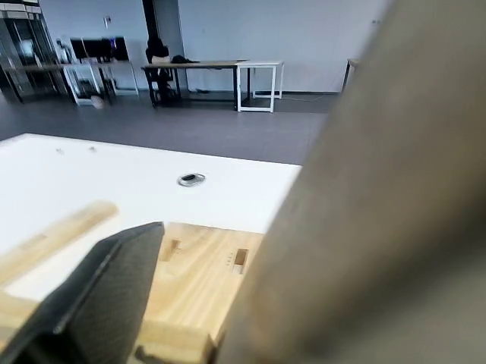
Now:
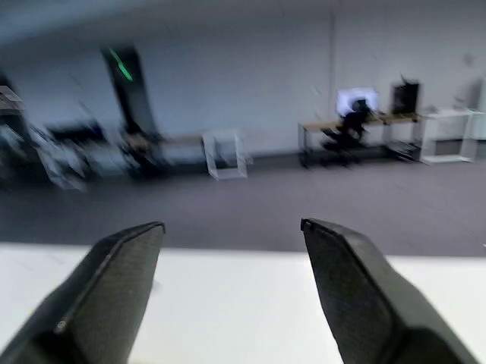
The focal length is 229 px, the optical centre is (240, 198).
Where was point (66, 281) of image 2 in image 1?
on the gripper
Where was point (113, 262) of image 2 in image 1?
on the gripper
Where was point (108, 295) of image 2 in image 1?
on the gripper
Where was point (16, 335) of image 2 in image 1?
on the gripper
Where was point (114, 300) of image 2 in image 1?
on the gripper
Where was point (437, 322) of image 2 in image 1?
on the gripper
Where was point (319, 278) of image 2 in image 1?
on the gripper
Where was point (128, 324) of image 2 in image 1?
on the gripper
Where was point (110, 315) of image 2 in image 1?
on the gripper
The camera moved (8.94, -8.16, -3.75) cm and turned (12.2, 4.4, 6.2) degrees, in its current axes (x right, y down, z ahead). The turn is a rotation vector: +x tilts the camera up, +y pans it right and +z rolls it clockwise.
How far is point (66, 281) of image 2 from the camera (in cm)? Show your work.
Same point in image 1: it moves with the camera, so can't triangulate
Depth by eye ≈ 5.9 cm
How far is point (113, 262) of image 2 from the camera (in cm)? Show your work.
Same point in image 1: it moves with the camera, so can't triangulate
Depth by eye ≈ 6.5 cm
